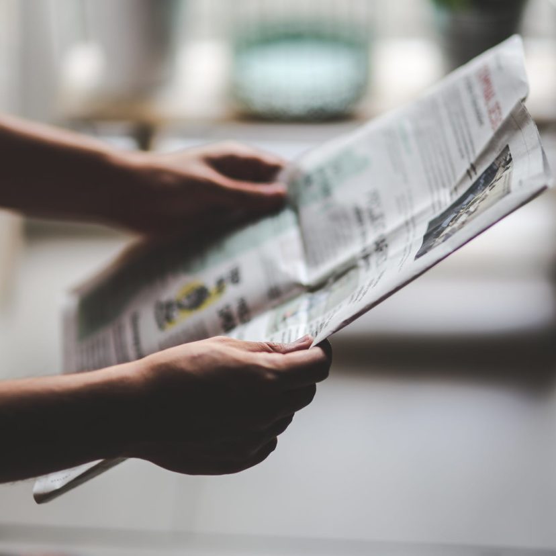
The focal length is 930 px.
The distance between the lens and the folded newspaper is 22 inches.
